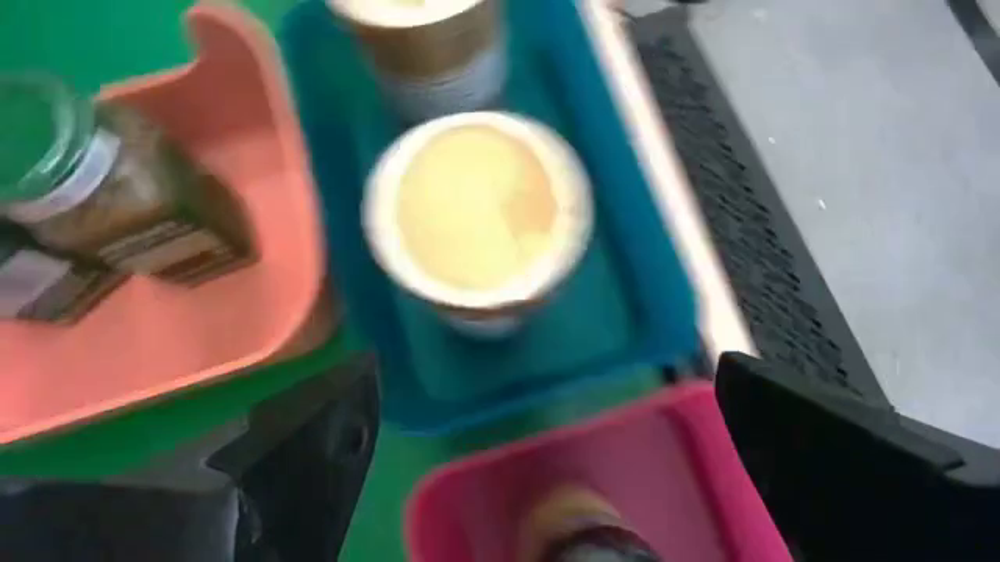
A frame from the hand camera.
Q1. If the gripper pushed the jar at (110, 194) sideways away from itself, which way would the jar slide, right or left, from the camera's view?
A1. left

Q2. If this photo were printed mirror-reversed across a two-page spread, which page would the jar be on, left or right?
A2. right

